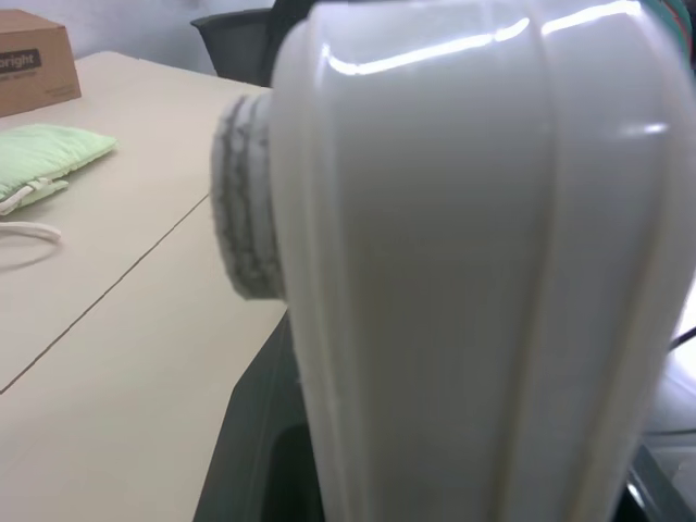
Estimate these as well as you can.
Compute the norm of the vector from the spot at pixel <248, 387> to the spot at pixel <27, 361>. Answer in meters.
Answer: I get 0.299 m.
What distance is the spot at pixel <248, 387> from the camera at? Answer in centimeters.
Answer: Around 6.5 cm.
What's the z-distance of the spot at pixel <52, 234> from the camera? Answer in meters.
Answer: 0.368 m.
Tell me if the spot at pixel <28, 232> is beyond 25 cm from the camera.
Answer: Yes
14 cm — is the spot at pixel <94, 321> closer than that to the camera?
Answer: No
